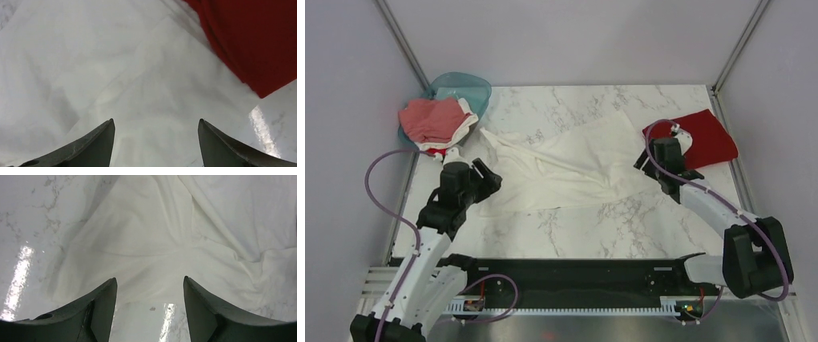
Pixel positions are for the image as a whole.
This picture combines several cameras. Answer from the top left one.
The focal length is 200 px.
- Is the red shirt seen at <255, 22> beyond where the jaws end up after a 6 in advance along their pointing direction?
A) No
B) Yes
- A
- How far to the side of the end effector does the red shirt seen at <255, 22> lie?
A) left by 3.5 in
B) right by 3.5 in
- B
